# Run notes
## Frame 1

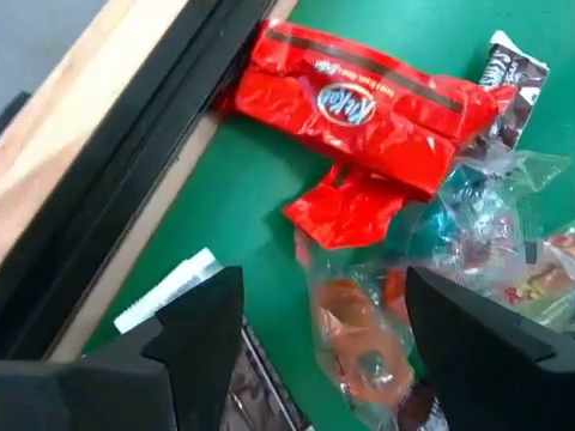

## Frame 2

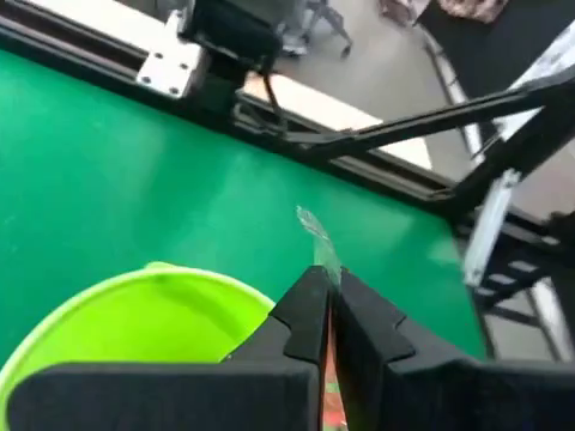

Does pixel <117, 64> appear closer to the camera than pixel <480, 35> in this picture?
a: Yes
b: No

a

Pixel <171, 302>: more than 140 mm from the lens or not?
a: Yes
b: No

a

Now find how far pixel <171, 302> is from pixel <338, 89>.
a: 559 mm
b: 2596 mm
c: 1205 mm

b

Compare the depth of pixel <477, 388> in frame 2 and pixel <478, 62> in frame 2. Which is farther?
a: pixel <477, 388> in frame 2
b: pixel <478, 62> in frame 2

b

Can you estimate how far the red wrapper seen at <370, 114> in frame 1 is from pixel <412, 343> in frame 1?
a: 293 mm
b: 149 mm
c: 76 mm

c

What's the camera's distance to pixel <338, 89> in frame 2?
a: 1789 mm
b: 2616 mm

b

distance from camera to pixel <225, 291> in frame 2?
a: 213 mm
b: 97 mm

a

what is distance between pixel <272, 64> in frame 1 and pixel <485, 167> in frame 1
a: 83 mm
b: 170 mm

a

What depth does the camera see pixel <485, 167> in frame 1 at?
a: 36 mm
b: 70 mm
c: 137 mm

c

